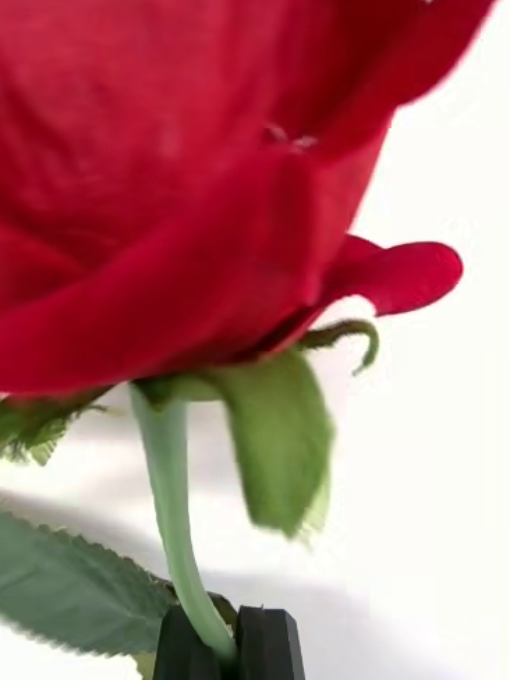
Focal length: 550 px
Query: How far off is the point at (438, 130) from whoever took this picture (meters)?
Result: 0.141 meters
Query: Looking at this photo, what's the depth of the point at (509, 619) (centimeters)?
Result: 15.2 centimeters
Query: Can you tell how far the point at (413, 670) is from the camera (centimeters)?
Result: 14.9 centimeters
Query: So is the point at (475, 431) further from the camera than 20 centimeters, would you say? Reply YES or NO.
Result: NO
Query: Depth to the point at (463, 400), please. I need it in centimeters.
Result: 14.7 centimeters
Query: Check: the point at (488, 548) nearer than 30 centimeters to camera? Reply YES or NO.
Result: YES
